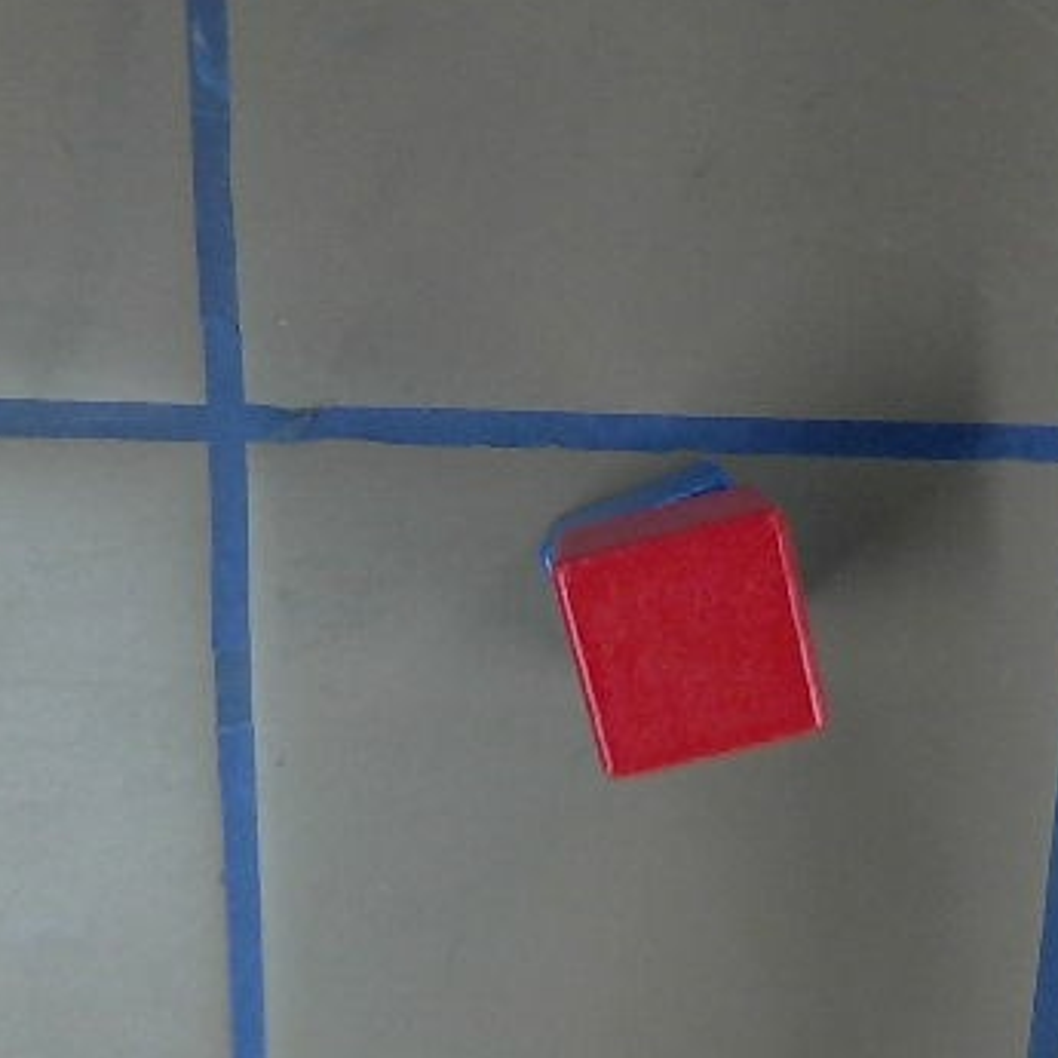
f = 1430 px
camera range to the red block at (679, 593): 31.6 centimeters.
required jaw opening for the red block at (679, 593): 5.2 centimeters.
